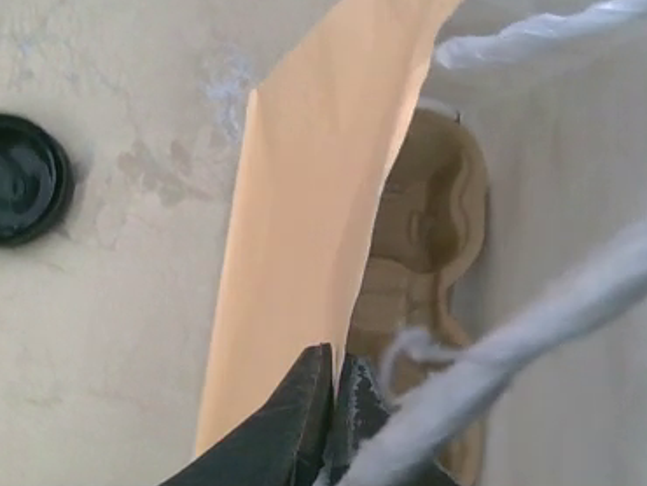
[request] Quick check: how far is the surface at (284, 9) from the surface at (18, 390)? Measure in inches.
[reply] They're about 12.6 in apart.
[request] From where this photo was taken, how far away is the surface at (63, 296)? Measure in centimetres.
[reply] Looks like 47.2 cm.
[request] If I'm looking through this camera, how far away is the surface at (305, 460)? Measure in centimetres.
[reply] Close to 8.6 cm.
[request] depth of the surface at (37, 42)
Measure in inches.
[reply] About 20.6 in.
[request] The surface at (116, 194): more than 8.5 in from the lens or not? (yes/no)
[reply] Yes.
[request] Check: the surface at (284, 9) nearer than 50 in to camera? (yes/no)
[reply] Yes.
